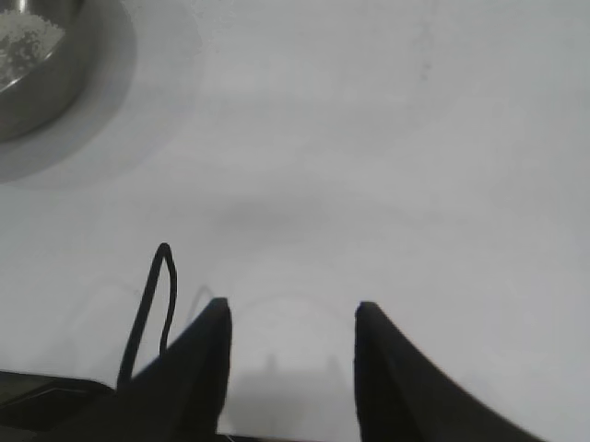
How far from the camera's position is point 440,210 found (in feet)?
0.95

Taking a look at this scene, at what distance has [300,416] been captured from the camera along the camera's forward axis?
245 mm

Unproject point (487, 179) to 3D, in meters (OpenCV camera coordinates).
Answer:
(0.118, -0.020, 0.297)

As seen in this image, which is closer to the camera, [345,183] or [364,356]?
[364,356]

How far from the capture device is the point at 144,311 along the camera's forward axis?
264mm

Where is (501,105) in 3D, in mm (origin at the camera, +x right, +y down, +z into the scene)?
(136, -70, 318)

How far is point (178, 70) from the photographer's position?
1.067ft

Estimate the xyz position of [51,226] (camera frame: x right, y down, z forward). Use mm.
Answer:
(-146, 9, 282)

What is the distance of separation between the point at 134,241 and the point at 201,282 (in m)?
0.05

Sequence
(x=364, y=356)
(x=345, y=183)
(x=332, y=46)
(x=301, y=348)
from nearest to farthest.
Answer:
(x=364, y=356) → (x=301, y=348) → (x=345, y=183) → (x=332, y=46)

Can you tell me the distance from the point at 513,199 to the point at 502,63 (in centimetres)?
10.3

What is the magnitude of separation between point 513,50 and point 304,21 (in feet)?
0.49

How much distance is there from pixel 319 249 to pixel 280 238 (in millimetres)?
24

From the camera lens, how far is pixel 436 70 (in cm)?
32.8

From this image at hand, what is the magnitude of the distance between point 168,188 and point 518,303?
0.708 feet

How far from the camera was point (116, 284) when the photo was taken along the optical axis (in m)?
0.27

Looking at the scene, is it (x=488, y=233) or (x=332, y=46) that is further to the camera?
(x=332, y=46)

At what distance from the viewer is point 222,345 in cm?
10.3

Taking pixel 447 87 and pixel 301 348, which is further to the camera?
pixel 447 87

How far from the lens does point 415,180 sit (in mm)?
296

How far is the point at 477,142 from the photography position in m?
0.31

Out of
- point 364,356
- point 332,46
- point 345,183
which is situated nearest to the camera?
point 364,356

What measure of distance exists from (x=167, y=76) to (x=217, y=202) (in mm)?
100
